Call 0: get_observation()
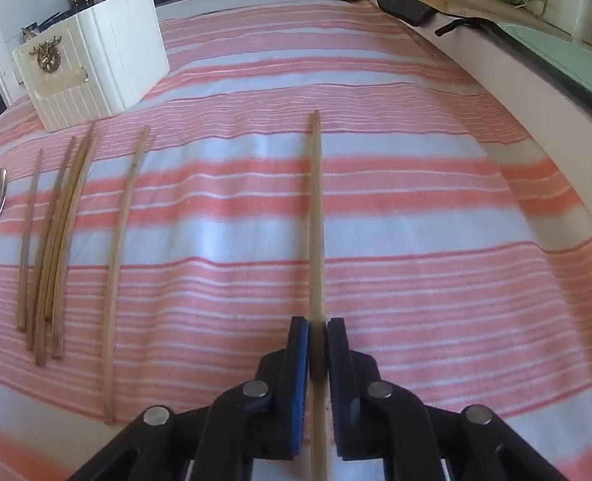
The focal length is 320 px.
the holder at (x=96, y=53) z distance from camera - 0.225 m
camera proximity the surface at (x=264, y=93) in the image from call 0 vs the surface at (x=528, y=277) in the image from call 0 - the surface at (x=528, y=277) in the image from call 0
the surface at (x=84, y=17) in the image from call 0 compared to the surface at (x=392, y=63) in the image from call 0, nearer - the surface at (x=84, y=17) in the image from call 0
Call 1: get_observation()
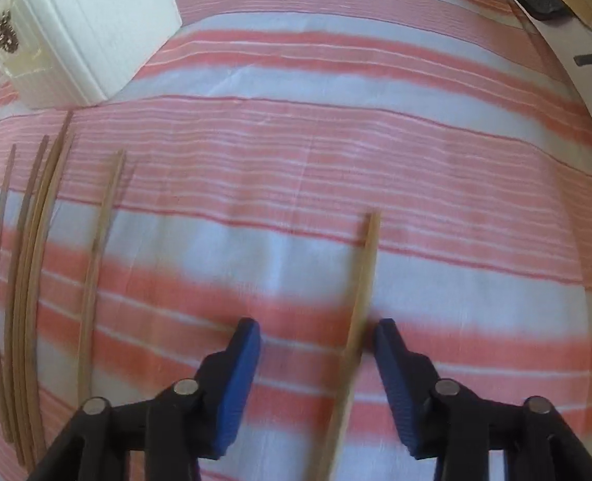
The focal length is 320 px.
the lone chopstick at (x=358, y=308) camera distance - 0.124 m
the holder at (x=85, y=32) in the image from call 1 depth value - 0.145 m
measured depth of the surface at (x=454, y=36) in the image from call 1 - 0.196 m
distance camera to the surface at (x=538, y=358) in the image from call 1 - 0.105 m
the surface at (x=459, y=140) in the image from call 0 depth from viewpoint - 0.204 m
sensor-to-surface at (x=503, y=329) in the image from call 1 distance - 0.113 m
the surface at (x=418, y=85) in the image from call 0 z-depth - 0.264 m
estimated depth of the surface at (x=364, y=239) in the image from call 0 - 0.157 m
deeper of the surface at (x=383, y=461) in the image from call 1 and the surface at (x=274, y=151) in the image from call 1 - the surface at (x=274, y=151) in the image from call 1
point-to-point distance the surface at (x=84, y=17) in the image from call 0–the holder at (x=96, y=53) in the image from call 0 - 0.042 m
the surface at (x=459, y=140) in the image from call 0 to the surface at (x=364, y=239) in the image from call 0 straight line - 0.122 m
